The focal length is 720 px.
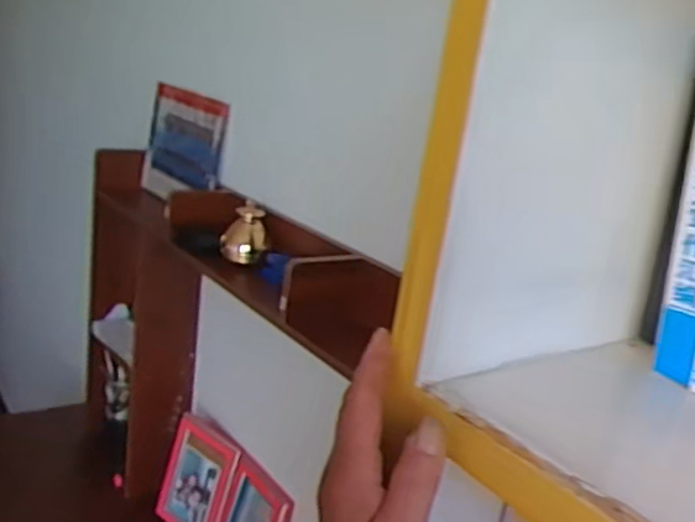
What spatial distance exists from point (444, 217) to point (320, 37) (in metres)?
1.143

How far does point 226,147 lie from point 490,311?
857mm

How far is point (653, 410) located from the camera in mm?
443

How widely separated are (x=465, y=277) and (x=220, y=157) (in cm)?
86.0

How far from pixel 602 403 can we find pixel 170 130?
96.7cm

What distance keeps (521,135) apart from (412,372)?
13.5 cm

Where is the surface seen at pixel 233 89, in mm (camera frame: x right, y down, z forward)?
(-192, -288, 1216)

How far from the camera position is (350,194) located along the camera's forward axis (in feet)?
5.168

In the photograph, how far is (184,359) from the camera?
1.296 meters

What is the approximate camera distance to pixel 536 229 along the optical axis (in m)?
0.413

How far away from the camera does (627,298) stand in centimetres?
47.6

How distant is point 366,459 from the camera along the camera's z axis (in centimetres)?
35.6

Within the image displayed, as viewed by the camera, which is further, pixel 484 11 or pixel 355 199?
pixel 355 199

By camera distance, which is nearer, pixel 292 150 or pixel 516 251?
pixel 516 251

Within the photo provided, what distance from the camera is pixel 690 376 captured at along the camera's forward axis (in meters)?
0.421

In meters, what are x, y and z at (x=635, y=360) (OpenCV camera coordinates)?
(0.190, 0.066, 0.479)

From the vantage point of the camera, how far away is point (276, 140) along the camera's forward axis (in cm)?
135.2

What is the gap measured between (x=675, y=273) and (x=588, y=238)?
0.054 metres

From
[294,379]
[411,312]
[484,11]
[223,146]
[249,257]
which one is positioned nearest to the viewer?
[484,11]

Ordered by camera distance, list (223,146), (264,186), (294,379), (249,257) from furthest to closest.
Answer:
(294,379), (264,186), (223,146), (249,257)

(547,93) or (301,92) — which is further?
(301,92)

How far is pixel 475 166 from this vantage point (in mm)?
356

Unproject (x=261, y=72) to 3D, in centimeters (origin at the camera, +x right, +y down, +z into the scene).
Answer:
(-15.2, -33.4, 128.2)
